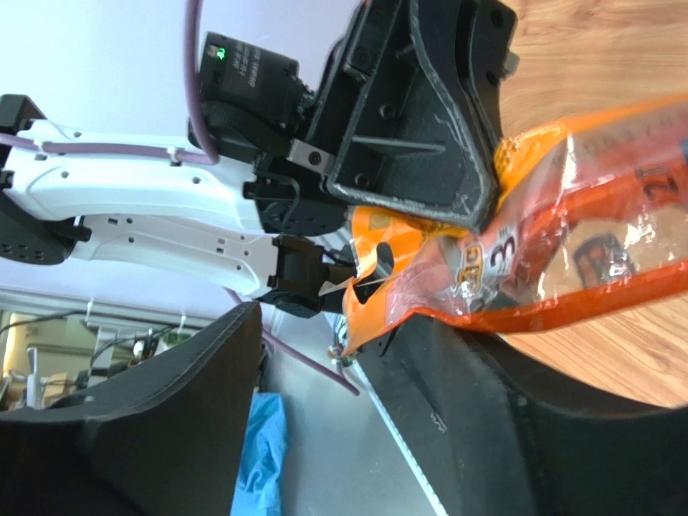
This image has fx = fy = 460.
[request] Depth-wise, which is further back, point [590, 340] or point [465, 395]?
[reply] Point [590, 340]
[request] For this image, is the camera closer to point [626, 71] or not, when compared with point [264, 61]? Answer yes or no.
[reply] No
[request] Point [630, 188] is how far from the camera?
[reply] 3.9 in
